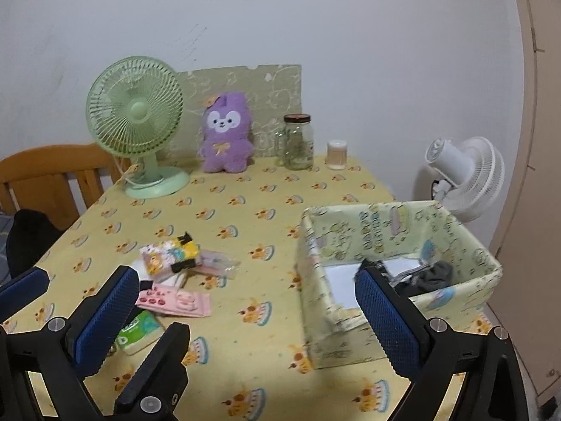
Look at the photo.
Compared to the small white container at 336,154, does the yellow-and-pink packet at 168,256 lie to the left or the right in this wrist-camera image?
Left.
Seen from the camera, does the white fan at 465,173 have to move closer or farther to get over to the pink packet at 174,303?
Closer.
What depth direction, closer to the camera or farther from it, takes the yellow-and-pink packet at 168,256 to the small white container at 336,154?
Farther.
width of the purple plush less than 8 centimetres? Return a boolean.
False
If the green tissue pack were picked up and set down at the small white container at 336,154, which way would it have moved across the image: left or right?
Right.
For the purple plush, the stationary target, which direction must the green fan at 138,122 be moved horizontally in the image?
Right.
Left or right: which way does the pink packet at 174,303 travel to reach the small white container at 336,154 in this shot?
Right.
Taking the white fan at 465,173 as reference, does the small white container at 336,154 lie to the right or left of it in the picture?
Left.
